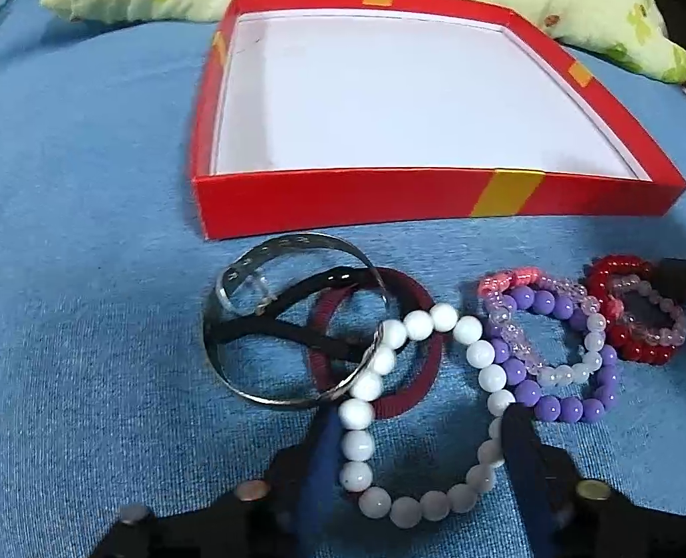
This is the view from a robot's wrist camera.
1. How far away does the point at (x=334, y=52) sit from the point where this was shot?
10.1 inches from the camera.
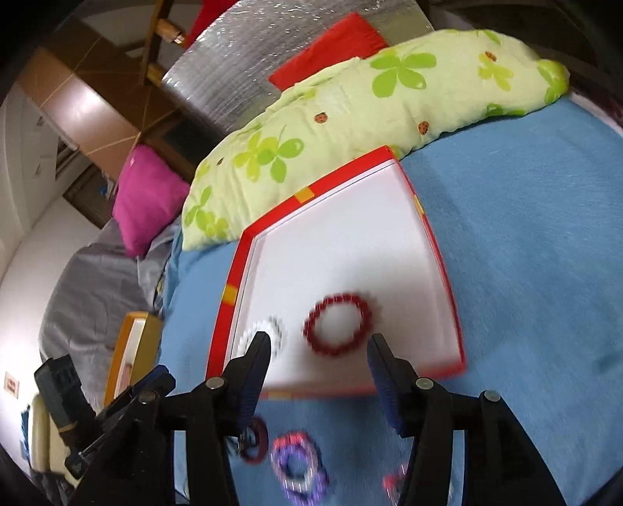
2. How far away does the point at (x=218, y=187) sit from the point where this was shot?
16.2 inches from the camera.
